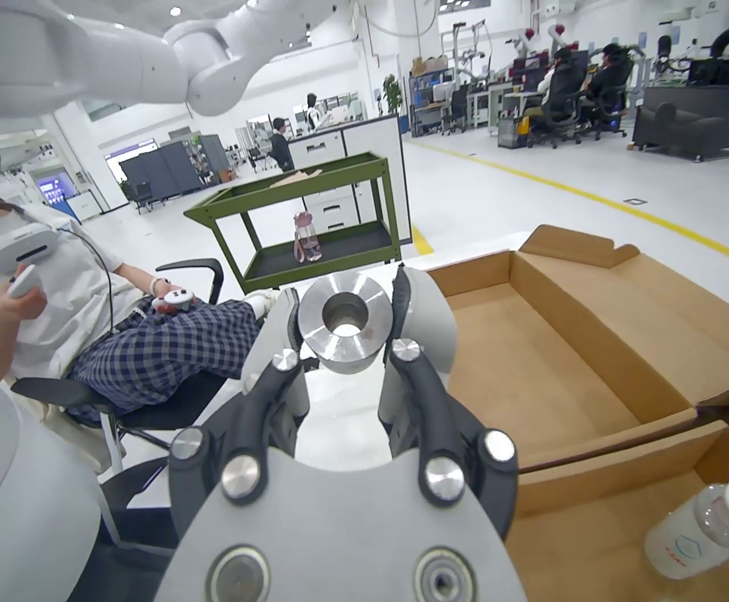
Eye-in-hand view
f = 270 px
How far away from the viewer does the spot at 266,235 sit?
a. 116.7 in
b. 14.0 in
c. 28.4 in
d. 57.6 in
a. 116.7 in
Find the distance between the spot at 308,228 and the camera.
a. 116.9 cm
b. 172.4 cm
a. 116.9 cm
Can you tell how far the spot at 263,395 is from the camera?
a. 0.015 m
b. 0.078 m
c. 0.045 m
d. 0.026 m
b. 0.078 m
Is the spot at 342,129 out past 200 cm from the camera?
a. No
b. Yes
a. No
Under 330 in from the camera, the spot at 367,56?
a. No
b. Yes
b. Yes
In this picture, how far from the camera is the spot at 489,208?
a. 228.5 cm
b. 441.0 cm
a. 228.5 cm
